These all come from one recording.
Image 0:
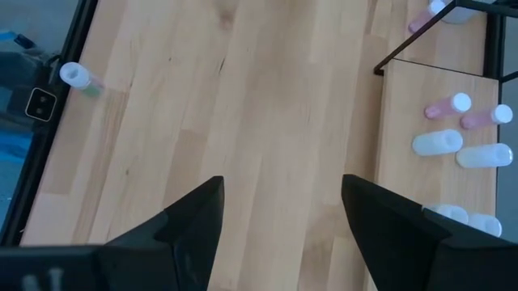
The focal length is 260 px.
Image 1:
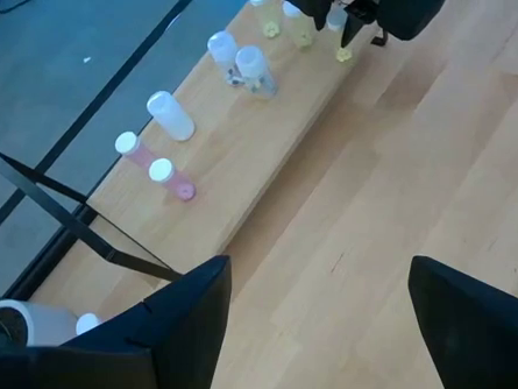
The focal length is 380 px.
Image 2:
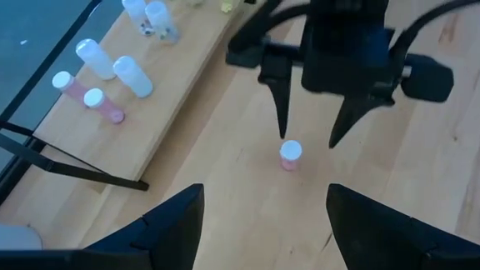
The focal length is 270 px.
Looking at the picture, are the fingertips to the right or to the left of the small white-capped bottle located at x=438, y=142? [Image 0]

Left.

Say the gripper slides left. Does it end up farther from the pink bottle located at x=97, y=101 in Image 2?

No.

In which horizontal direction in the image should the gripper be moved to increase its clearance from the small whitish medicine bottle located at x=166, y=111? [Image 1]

Right.

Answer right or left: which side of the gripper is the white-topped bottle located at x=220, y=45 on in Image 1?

Left.

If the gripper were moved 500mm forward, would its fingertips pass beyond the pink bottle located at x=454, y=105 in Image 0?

Yes.

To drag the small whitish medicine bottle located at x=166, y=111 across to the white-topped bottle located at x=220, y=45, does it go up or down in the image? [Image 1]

Up.

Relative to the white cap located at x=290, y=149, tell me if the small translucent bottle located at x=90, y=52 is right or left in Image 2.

Left.

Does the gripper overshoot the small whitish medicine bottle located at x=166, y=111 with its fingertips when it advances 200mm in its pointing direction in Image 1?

No.

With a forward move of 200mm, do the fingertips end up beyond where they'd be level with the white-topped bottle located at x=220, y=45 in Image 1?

No.

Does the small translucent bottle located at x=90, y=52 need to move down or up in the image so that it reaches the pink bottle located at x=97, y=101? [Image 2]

Down.

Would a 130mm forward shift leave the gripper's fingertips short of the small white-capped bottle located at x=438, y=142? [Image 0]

Yes.

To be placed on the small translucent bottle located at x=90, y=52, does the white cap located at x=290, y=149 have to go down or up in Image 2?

Up.

